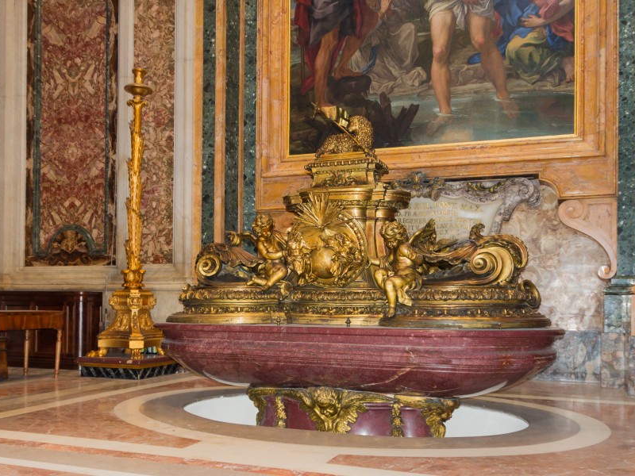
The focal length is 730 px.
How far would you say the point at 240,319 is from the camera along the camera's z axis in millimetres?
4871

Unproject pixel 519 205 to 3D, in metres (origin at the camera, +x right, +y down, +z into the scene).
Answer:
(2.11, -0.34, 7.63)

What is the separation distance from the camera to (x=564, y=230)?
7.43 m

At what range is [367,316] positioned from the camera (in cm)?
466

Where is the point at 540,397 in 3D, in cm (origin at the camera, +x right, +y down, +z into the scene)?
(186, 133, 608)

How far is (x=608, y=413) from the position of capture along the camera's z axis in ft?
17.1

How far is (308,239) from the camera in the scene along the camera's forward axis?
500cm

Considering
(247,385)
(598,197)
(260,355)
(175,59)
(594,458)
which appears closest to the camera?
(594,458)

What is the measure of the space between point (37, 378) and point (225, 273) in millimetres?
3147

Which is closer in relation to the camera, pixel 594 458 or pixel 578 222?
pixel 594 458

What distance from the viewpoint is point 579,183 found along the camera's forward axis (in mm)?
7322

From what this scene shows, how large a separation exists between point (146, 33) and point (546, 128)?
511 centimetres

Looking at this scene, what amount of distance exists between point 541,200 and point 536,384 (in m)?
1.89

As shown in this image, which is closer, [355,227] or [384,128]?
[355,227]

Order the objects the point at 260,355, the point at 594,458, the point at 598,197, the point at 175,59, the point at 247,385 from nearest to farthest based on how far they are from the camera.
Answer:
the point at 594,458 < the point at 260,355 < the point at 247,385 < the point at 598,197 < the point at 175,59

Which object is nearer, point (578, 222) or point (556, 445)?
point (556, 445)

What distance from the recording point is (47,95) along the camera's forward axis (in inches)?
386

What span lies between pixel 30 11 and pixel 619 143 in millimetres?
7697

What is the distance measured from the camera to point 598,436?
4.21 meters

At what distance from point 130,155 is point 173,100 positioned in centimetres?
90

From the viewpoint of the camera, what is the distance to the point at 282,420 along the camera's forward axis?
4.87m

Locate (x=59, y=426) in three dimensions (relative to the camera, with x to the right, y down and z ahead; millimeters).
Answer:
(-1580, 1156, 4472)

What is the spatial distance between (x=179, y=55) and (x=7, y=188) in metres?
2.98
